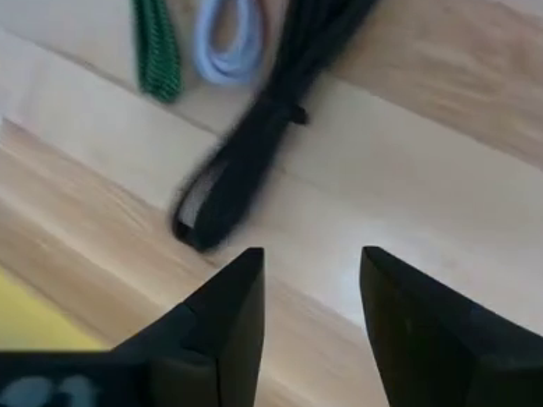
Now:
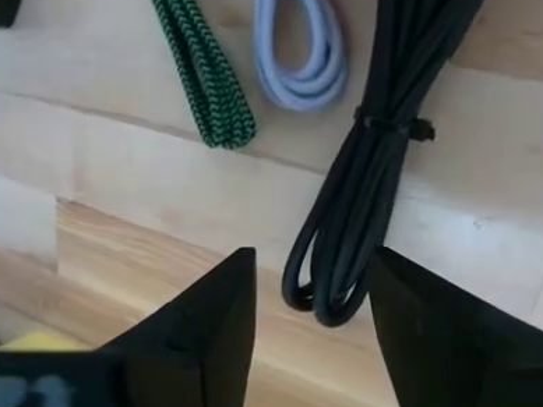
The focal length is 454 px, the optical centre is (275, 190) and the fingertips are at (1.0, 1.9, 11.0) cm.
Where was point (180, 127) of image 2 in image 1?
[124, 80]
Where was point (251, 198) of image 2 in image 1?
[164, 148]
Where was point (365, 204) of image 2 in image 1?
[243, 164]
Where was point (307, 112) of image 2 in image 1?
[224, 87]
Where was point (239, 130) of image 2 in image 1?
[168, 86]
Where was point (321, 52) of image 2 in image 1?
[244, 42]
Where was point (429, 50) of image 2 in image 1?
[313, 57]
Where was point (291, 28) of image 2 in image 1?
[226, 21]
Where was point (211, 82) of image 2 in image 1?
[156, 44]
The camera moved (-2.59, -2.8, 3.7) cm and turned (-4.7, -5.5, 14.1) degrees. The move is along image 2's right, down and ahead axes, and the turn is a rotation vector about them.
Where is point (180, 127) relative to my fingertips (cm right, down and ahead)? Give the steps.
Match in image 1: (124, 80)
Lens distortion: small
With the camera's turn undone = (124, 80) rotated by (4.7, 5.5, -14.1) degrees = (142, 79)
Parallax in y = 79 − 127 = -48 px
Pixels from centre = 79 − 190 = -111 px
Depth = (focal length × move down − pixels from centre × move ahead) ÷ parallax = (454 × (-2.8) − (-111) × 3.7) ÷ (-48) = (-1271.2 − (-410.7)) ÷ (-48) = -860.5 ÷ (-48) = 17.9 cm
Right of the camera = (x − centre x) × depth ÷ focal length = (180 − 275) × 17.9 ÷ 454 = -3.7 cm
Down from the camera = (y − centre y) × depth ÷ focal length = (127 − 190) × 17.9 ÷ 454 = -2.5 cm
From the fingertips = (right, down, depth) − fingertips = (-3.7, -2.5, 17.9) − (1.0, 1.9, 11.0) = (-4.7, -4.4, 6.9) cm
If I closed now, would that point be between the fingertips? no
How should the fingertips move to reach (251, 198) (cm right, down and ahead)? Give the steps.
Match in image 1: (164, 148)
Lens distortion: small
With the camera's turn undone = (164, 148) rotated by (4.7, 5.5, -14.1) degrees = (197, 134)
Parallax in y = 134 − 198 = -64 px
Pixels from centre = 134 − 190 = -56 px
Depth = (focal length × move down − pixels from centre × move ahead) ÷ parallax = (454 × (-2.8) − (-56) × 3.7) ÷ (-64) = (-1271.2 − (-207.2)) ÷ (-64) = -1064 ÷ (-64) = 16.6 cm
Right of the camera = (x − centre x) × depth ÷ focal length = (251 − 275) × 16.6 ÷ 454 = -0.9 cm
Down from the camera = (y − centre y) × depth ÷ focal length = (198 − 190) × 16.6 ÷ 454 = 0.3 cm
From the fingertips = (right, down, depth) − fingertips = (-0.9, 0.3, 16.6) − (1.0, 1.9, 11.0) = (-1.9, -1.6, 5.6) cm
If I closed now, would that point be between the fingertips? no
